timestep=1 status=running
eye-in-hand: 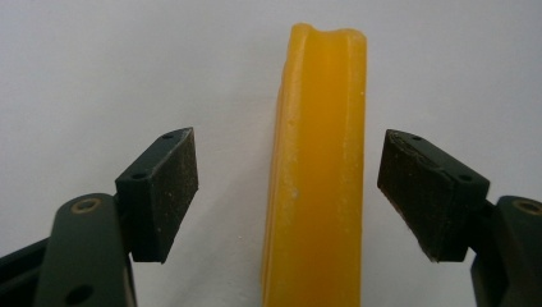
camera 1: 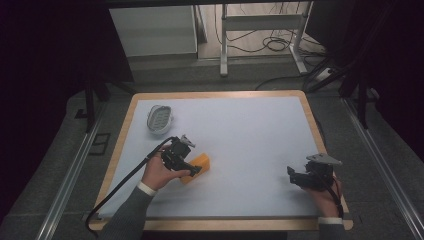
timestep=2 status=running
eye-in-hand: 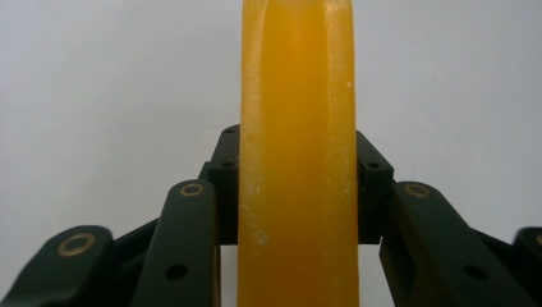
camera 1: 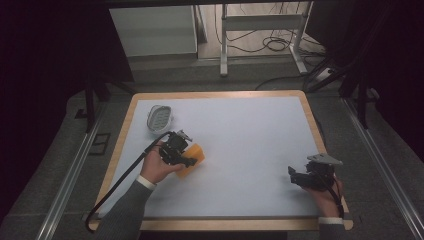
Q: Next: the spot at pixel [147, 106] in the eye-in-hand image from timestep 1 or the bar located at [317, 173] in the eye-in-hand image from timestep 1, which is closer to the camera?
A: bar located at [317, 173] in the eye-in-hand image from timestep 1
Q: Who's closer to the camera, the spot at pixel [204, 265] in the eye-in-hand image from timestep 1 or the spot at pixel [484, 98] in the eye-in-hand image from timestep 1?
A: spot at pixel [204, 265] in the eye-in-hand image from timestep 1
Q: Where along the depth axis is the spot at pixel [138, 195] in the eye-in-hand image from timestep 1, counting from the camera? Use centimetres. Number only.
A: 7.2
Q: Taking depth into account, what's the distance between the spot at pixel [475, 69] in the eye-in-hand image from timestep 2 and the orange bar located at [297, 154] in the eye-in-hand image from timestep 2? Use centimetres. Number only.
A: 18.9
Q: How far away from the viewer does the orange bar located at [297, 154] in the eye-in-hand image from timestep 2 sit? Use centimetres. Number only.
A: 7.5
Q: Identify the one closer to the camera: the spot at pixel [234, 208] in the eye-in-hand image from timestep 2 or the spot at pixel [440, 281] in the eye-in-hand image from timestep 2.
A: spot at pixel [440, 281] in the eye-in-hand image from timestep 2
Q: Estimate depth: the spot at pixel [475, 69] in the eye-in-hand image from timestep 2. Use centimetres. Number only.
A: 19.3
